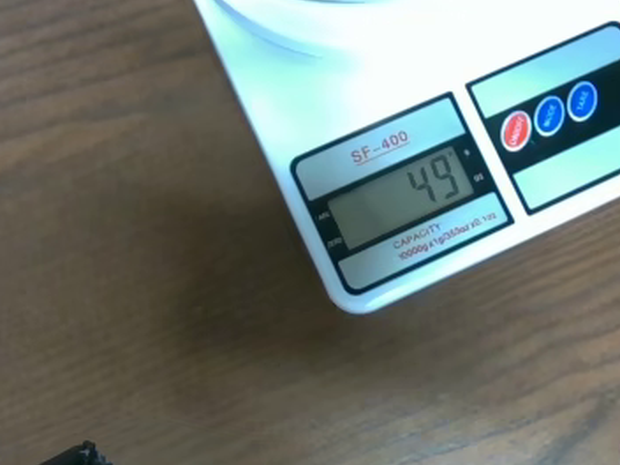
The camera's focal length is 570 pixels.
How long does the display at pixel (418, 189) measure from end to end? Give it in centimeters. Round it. It's about 5 centimeters long.
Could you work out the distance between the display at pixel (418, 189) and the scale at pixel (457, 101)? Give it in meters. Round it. About 0.04 meters, straight-line.
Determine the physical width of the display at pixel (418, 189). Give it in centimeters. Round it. My estimate is 2 centimeters.
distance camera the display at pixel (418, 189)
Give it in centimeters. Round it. Approximately 21 centimeters.
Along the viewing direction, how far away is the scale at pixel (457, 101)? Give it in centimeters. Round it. Roughly 22 centimeters.
